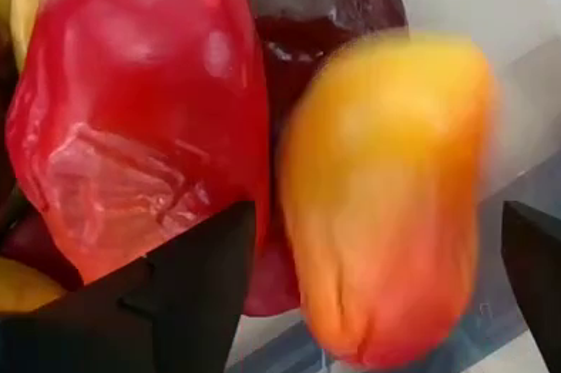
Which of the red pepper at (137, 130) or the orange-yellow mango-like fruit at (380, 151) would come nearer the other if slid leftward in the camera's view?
the orange-yellow mango-like fruit
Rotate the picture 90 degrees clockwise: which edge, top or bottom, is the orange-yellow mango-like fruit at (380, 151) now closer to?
bottom
